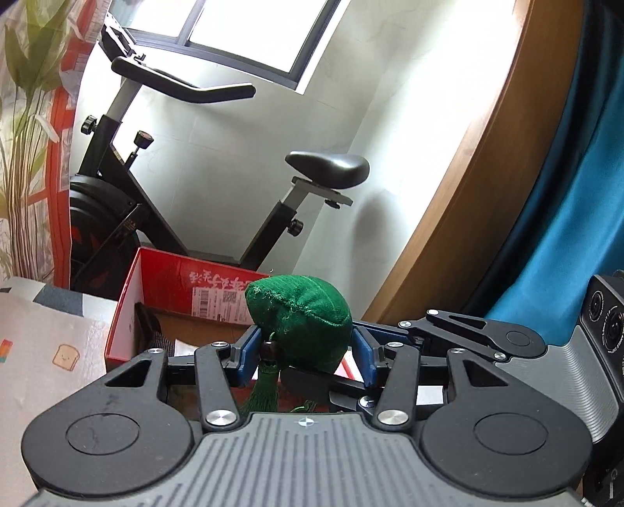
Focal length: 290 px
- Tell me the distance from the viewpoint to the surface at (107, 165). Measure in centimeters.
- 62.6 centimeters.
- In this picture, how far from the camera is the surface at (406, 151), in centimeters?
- 80.2 centimeters.
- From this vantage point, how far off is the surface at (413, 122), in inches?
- 31.0 inches.
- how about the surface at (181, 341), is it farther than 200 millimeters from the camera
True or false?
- True.
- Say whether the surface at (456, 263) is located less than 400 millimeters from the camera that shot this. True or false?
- False.
